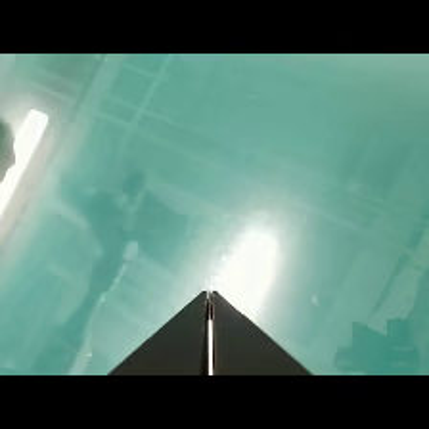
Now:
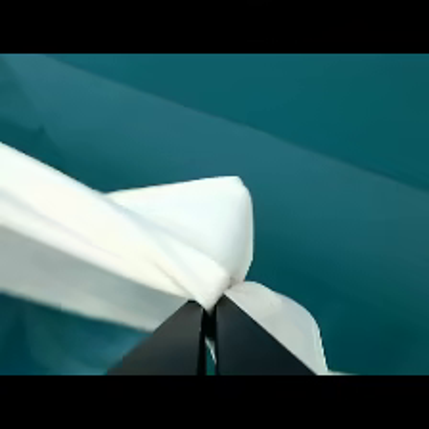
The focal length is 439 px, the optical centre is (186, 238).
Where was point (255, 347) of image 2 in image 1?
on the gripper
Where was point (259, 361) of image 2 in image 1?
on the gripper
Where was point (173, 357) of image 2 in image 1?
on the gripper
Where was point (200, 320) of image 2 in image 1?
on the gripper
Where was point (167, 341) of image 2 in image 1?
on the gripper
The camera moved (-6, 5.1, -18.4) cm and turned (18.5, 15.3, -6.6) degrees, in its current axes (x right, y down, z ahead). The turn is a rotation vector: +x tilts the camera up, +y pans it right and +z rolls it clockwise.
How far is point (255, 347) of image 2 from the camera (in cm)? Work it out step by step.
Match in image 1: it moves with the camera, so can't triangulate
Depth by eye: about 11.6 cm
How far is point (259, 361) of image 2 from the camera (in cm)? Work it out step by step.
Match in image 1: it moves with the camera, so can't triangulate
Depth by eye: about 10.9 cm
